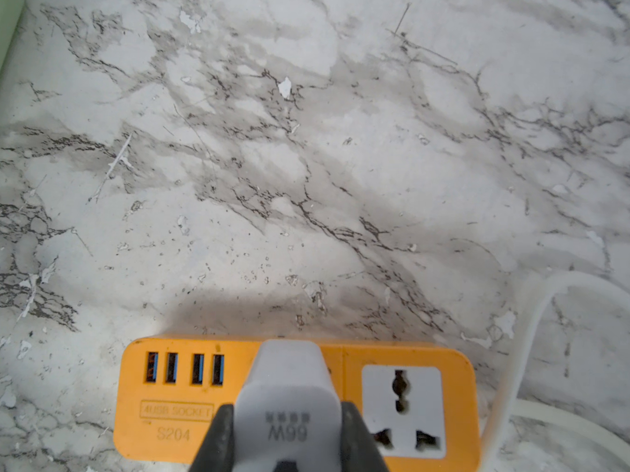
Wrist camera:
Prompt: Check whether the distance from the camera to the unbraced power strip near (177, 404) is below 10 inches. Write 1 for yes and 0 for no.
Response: 1

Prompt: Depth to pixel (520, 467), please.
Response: Approx. 6.4 inches.

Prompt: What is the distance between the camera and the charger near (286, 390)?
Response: Approx. 3.1 inches.

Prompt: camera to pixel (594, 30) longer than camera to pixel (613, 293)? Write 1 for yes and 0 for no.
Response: 1

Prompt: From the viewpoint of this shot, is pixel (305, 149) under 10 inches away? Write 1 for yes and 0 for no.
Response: 1

